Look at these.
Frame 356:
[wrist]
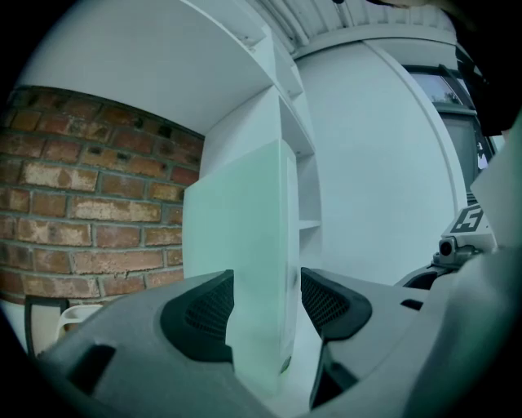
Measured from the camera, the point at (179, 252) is 29.4 cm away.
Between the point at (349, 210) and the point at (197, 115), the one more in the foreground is the point at (197, 115).
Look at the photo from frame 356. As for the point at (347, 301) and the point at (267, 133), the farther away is the point at (267, 133).
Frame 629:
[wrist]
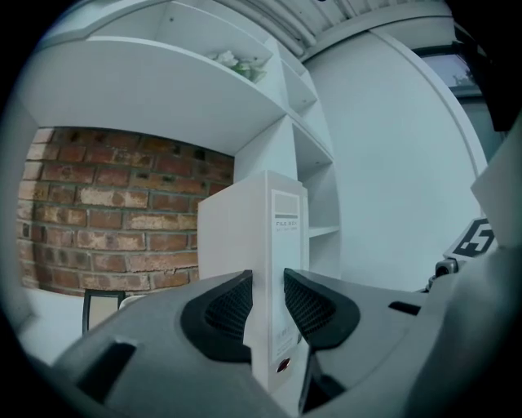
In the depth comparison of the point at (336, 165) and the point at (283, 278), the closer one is the point at (283, 278).
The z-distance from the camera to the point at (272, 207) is 11.2 cm.
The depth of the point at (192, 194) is 36.0 cm.
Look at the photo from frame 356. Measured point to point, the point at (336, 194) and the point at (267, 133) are 34.0 cm apart.
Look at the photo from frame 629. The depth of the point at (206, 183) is 39.2 cm.
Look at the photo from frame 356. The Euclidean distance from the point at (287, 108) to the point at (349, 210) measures 36.0 cm.
